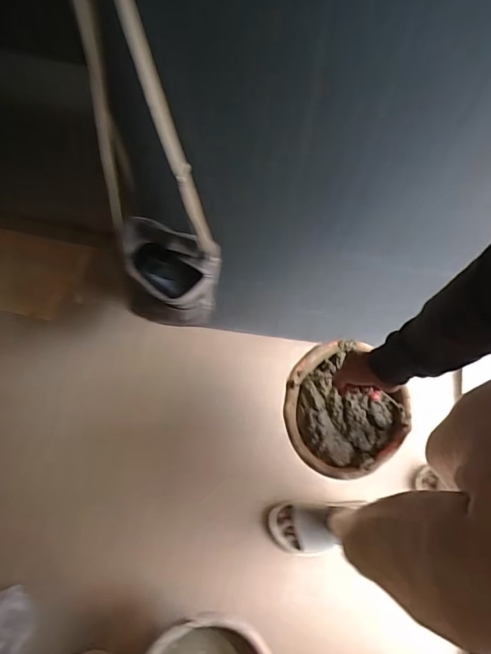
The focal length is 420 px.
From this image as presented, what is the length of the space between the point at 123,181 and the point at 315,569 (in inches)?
37.77

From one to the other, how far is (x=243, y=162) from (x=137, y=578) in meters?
0.983

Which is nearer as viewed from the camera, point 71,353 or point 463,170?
point 463,170

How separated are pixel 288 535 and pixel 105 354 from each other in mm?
679

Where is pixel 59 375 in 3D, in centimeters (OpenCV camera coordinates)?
(-51.6, 13.0, 120.0)

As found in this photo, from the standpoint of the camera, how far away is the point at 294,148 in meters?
0.744

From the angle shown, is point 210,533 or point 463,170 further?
point 210,533

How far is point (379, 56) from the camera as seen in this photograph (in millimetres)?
549

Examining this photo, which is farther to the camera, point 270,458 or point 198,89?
point 270,458

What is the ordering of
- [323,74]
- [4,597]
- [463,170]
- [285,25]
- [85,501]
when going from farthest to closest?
[85,501] → [4,597] → [463,170] → [323,74] → [285,25]

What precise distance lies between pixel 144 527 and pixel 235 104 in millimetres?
1010

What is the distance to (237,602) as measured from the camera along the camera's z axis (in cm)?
103.7

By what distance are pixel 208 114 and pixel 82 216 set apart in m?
0.973

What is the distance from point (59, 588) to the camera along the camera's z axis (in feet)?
3.335

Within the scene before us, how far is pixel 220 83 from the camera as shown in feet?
1.999

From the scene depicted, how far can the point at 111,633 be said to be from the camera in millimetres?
996

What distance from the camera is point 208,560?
109.4 centimetres

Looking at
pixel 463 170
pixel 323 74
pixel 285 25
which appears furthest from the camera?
pixel 463 170

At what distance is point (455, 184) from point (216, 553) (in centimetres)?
100.3

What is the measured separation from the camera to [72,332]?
125.5 centimetres

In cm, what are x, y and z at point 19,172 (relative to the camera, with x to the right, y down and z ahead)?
(-78.4, -53.9, 144.3)

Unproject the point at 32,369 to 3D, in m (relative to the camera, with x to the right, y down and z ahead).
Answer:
(-0.592, 0.115, 1.197)

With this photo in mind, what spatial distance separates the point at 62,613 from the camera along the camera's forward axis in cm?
99.2
